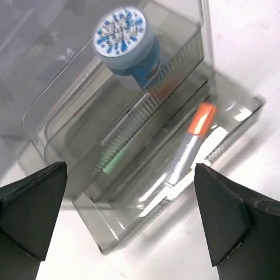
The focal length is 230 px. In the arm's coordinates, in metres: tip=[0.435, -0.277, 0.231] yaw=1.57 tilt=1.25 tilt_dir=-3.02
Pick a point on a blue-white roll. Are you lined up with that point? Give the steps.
Blue-white roll: pixel (124, 35)
Where the gripper would land if lowered vertically: (182, 199)
Gap right in the image ≈ -0.017 m
Gap up in the image ≈ 0.139 m
Image right, in the arm's axes = (cos(yaw), sin(yaw)) = (cos(1.57), sin(1.57)) = (0.001, 1.000)
Image up, in the arm's axes = (-sin(yaw), cos(yaw)) = (-1.000, 0.001)
Move = gap right * image right + gap up * image up = -0.017 * (0.001, 1.000) + 0.139 * (-1.000, 0.001) = (-0.139, -0.017) m
Goal = tip + move = (0.435, -0.277) + (-0.139, -0.017) = (0.296, -0.294) m
Distance to move = sqrt((-0.139)^2 + (-0.017)^2) = 0.140 m
Lined up (within 0.02 m)? 0.140 >= 0.02, so no
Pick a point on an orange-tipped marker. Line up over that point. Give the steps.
Orange-tipped marker: pixel (191, 143)
Where the gripper would land if lowered vertically: (182, 199)
Gap right in the image ≈ 0.026 m
Gap up in the image ≈ 0.059 m
Image right, in the arm's axes = (cos(yaw), sin(yaw)) = (cos(1.57), sin(1.57)) = (0.001, 1.000)
Image up, in the arm's axes = (-sin(yaw), cos(yaw)) = (-1.000, 0.001)
Move = gap right * image right + gap up * image up = 0.026 * (0.001, 1.000) + 0.059 * (-1.000, 0.001) = (-0.059, 0.026) m
Goal = tip + move = (0.435, -0.277) + (-0.059, 0.026) = (0.376, -0.251) m
Distance to move = sqrt((-0.059)^2 + 0.026^2) = 0.064 m
Lined up to begin with (within 0.02 m)? 0.064 >= 0.02, so no
